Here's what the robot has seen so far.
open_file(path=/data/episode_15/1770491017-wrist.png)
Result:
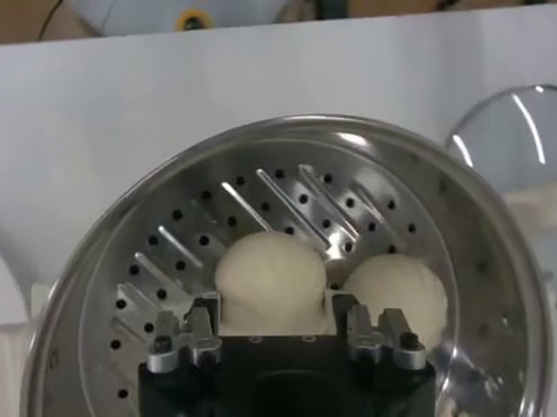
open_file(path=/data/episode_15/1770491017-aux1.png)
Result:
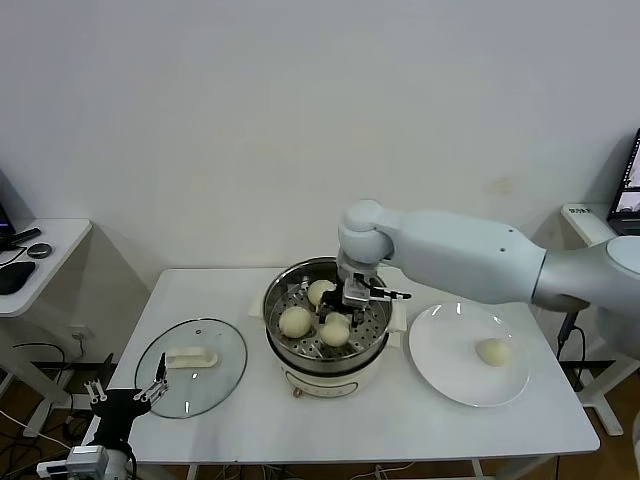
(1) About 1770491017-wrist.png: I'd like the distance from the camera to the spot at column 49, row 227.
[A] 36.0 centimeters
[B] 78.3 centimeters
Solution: A
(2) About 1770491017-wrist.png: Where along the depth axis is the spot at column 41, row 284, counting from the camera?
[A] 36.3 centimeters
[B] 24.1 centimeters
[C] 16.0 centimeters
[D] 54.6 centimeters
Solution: B
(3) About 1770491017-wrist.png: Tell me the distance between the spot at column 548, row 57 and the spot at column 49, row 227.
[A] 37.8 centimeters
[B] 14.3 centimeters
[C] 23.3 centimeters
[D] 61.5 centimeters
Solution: D
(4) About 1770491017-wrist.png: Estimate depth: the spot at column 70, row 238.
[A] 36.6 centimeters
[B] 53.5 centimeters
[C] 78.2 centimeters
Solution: A
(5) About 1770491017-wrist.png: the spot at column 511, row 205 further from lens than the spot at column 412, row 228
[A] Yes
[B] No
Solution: A
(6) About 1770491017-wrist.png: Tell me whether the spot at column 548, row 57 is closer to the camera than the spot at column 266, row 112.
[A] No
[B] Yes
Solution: A
